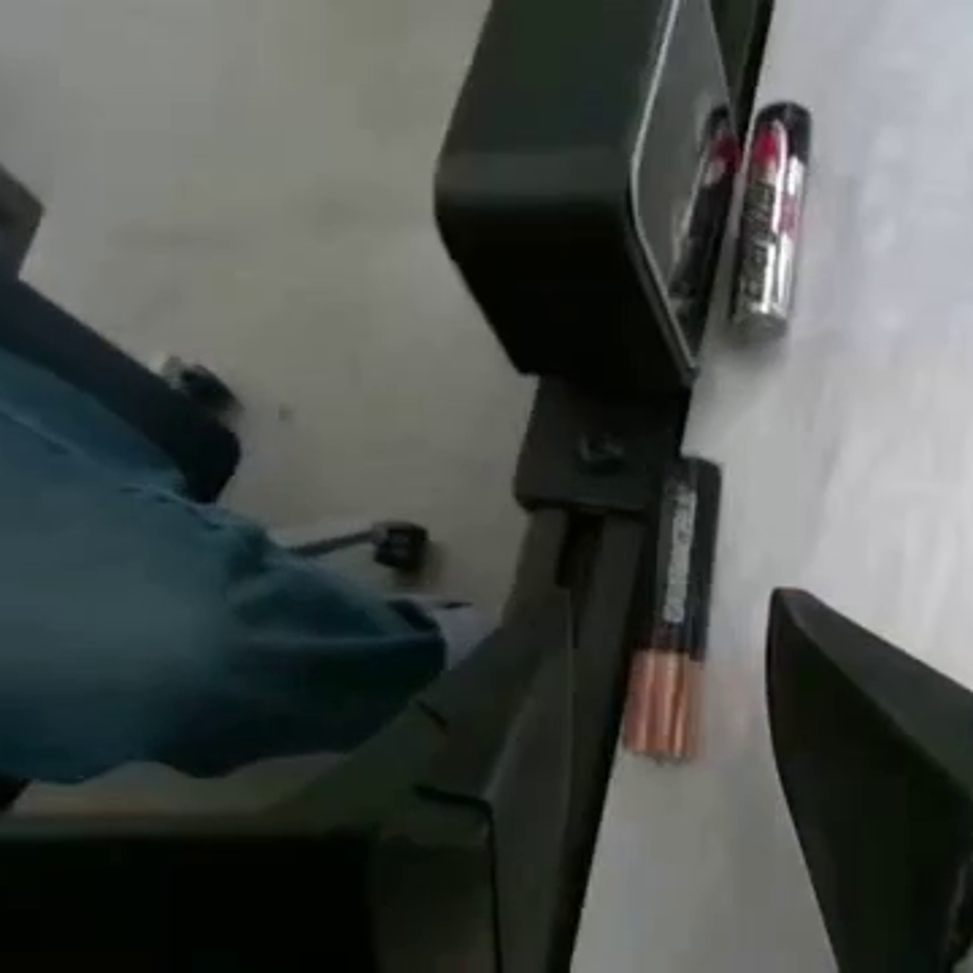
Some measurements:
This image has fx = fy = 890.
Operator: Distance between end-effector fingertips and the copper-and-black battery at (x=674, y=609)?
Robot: 0.6 inches.
